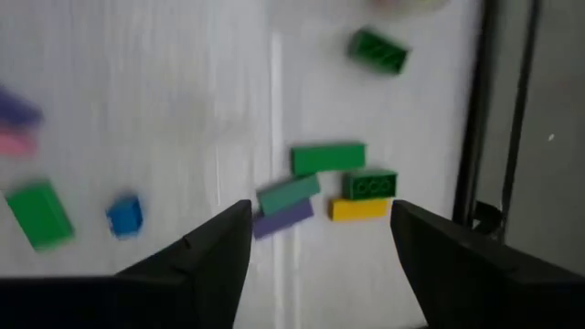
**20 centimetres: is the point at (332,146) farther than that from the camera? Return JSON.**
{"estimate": true}

